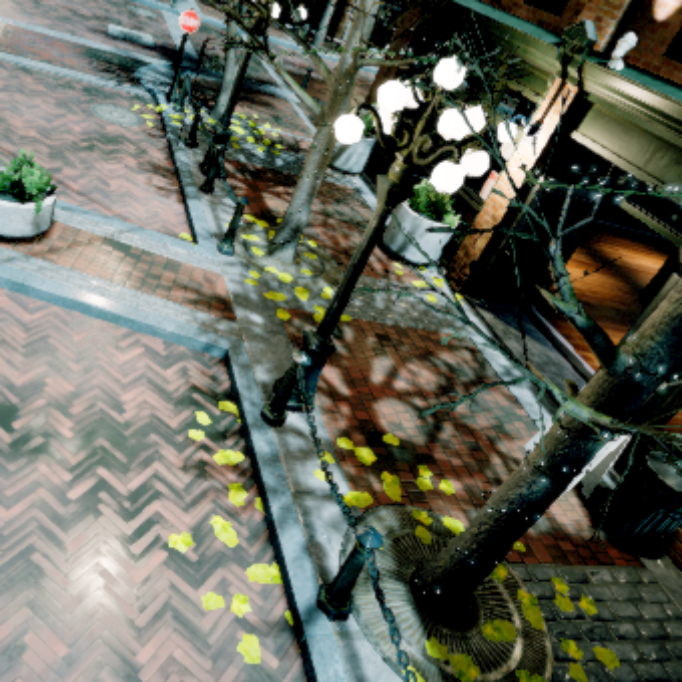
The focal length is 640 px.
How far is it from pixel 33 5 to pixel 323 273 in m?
14.0

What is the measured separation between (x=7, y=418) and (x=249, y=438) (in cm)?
228

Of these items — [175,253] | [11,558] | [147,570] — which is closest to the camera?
[11,558]

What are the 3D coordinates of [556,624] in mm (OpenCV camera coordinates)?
(1771, 2406, 6108)

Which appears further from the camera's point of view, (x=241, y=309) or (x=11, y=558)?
(x=241, y=309)

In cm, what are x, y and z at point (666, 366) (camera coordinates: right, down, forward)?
(186, 13, 418)

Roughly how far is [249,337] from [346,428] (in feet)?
5.18

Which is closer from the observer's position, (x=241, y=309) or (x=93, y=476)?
(x=93, y=476)

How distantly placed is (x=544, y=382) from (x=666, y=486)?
4.21 m

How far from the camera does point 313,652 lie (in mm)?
4808

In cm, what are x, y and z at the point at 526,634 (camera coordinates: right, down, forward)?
(146, 240, 585)

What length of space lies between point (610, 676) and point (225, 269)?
19.5 ft

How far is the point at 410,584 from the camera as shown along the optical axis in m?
5.71

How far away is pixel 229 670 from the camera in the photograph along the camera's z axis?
4.57 m

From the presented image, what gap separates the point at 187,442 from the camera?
6.07 meters

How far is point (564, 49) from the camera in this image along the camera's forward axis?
9.28 metres

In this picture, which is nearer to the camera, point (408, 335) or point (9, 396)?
point (9, 396)

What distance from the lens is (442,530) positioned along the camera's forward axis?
252 inches

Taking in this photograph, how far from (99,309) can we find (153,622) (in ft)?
11.7

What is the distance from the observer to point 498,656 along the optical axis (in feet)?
18.2

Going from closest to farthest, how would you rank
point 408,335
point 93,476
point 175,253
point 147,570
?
point 147,570, point 93,476, point 175,253, point 408,335

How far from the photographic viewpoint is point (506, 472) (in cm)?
764

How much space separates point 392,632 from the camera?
14.7 feet
